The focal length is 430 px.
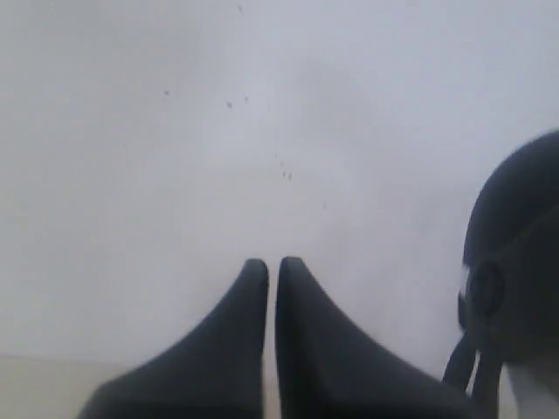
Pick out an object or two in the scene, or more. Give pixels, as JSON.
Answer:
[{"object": "black helmet", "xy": [515, 263]}]

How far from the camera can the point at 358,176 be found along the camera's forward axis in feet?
2.153

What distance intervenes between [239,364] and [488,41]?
2.360 feet

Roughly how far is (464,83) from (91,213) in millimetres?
588

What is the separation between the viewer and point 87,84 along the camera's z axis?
2.000ft

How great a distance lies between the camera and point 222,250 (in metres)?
0.644

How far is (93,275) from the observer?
2.066 ft

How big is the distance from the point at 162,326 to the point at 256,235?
0.193 m

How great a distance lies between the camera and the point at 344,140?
65.1cm

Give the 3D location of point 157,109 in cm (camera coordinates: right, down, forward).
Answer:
(-17.4, -11.7, 62.3)

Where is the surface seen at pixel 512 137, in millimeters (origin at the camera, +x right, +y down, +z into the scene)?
(362, -81, 670)

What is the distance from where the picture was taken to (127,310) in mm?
635

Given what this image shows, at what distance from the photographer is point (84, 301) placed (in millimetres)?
629

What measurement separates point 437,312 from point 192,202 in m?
0.410

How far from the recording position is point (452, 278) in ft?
2.201
